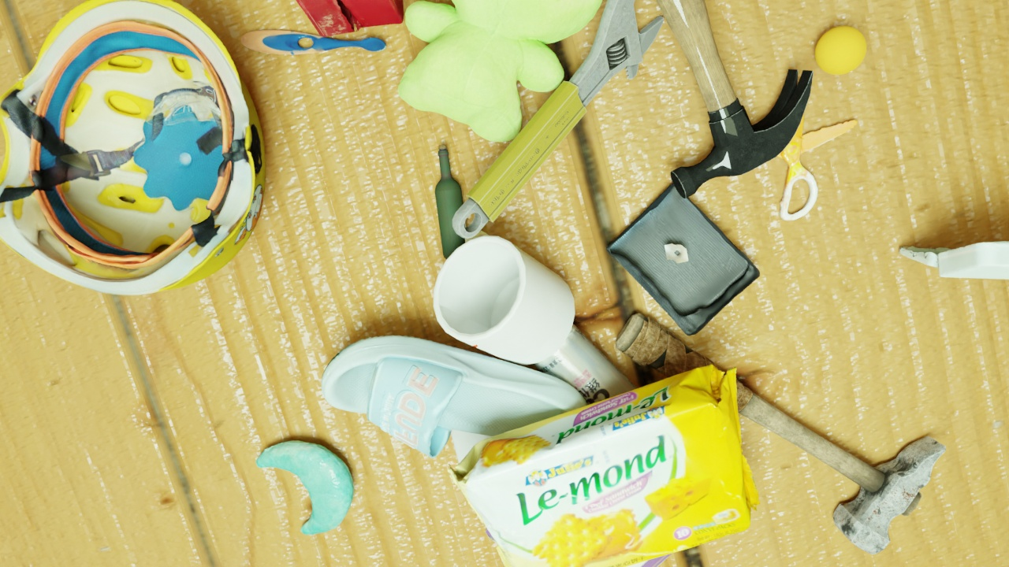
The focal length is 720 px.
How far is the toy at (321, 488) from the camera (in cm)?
72.0
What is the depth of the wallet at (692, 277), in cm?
66.3
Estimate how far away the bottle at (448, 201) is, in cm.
66.8
